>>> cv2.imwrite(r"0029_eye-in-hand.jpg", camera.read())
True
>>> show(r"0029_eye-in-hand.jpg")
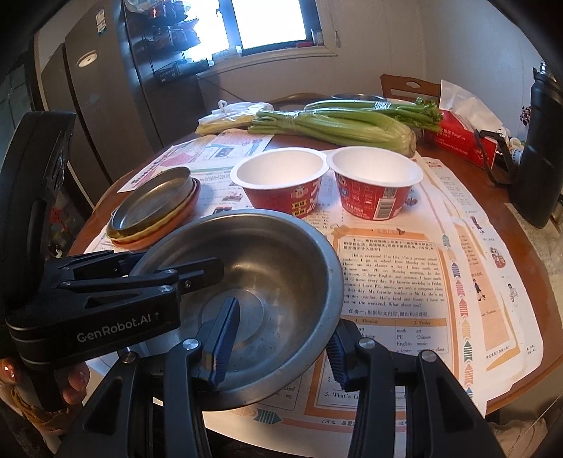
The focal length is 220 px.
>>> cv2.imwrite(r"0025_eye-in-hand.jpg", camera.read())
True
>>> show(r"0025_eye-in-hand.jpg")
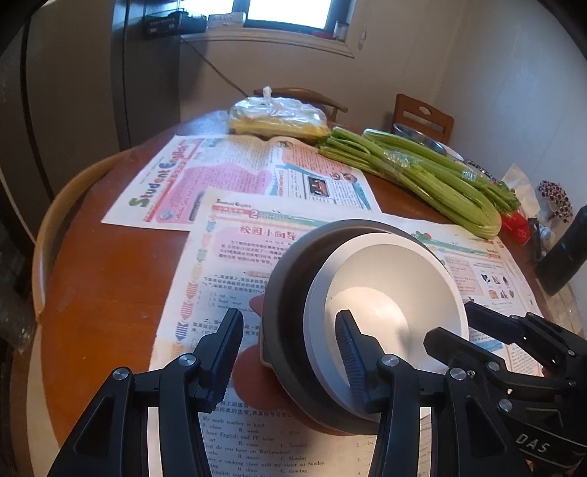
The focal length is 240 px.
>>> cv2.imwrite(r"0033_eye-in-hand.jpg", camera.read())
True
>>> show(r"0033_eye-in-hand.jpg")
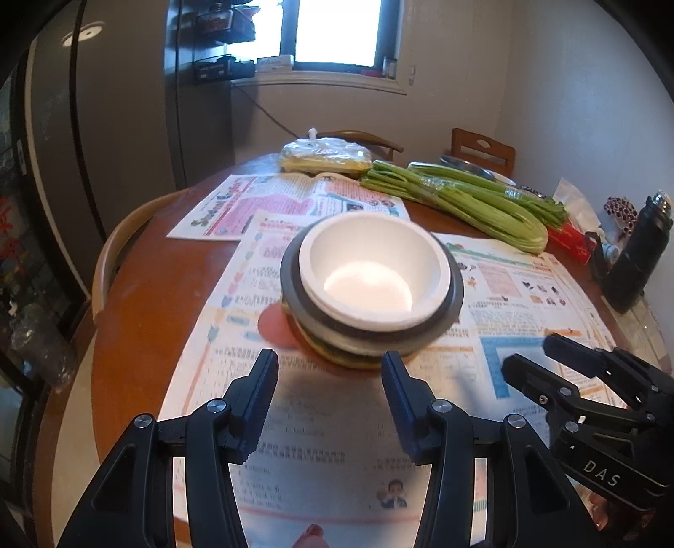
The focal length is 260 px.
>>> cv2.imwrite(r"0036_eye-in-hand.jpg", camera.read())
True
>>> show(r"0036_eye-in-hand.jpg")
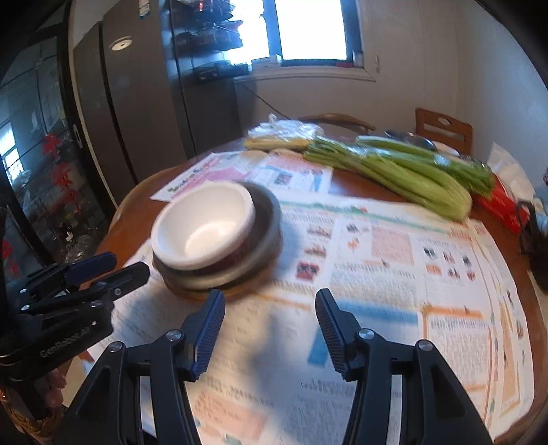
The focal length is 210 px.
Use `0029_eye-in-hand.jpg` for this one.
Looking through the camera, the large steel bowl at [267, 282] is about 16.2 cm away.
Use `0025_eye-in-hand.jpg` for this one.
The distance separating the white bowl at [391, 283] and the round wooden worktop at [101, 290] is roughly 25.5 cm.
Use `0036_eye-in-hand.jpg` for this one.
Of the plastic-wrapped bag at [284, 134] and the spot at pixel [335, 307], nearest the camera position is the spot at pixel [335, 307].
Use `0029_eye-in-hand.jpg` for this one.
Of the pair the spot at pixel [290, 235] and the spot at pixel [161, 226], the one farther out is the spot at pixel [161, 226].
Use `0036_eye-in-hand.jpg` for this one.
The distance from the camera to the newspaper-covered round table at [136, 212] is 39.3 cm.
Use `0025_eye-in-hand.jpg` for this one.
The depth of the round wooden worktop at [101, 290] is 16.8 cm.
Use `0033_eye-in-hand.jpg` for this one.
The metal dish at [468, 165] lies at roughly 61.4 cm from the camera.
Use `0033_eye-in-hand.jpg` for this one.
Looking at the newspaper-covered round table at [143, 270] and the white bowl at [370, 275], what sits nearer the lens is the white bowl.
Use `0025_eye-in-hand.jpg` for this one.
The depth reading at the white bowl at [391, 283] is 15.2 cm.
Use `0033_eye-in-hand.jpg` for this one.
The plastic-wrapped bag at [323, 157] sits 51.1 cm from the camera.
